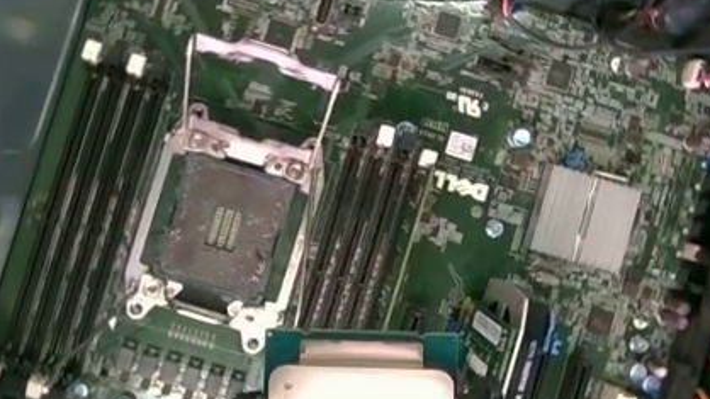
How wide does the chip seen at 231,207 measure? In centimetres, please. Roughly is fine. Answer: 5
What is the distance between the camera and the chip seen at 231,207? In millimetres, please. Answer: 310
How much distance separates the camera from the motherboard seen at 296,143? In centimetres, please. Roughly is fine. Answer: 32
